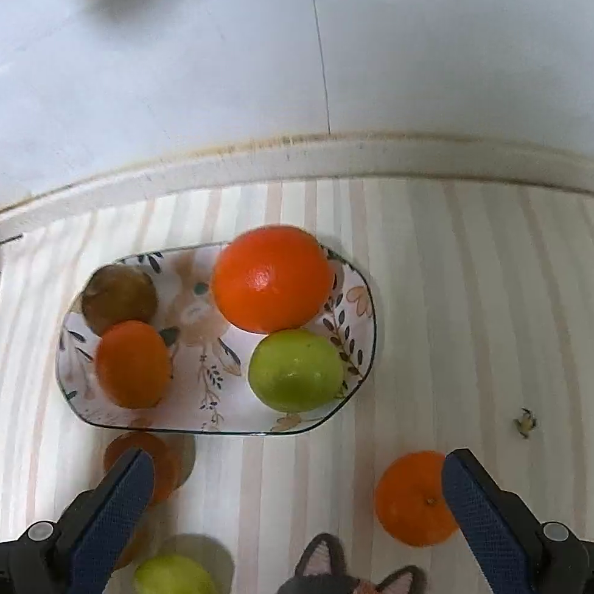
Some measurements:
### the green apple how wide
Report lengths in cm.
about 6.3 cm

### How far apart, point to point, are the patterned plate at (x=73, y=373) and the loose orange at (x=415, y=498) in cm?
about 29.3 cm

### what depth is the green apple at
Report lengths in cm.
about 23.1 cm

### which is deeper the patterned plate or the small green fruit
the patterned plate

